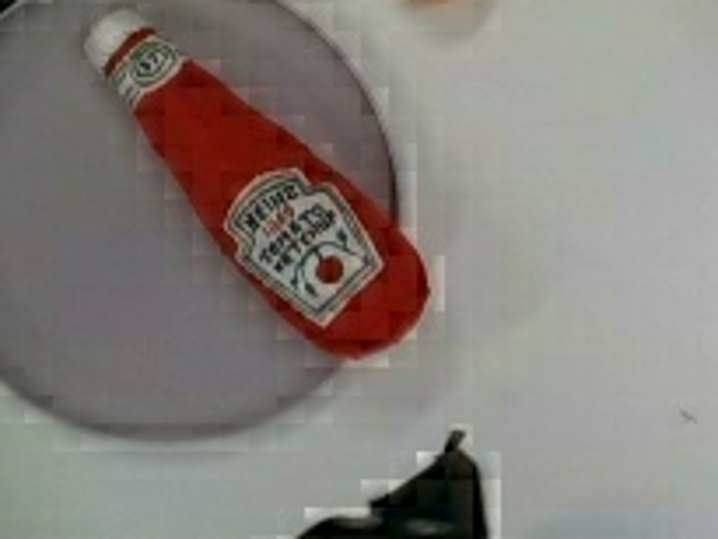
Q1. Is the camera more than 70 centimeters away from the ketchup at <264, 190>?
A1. no

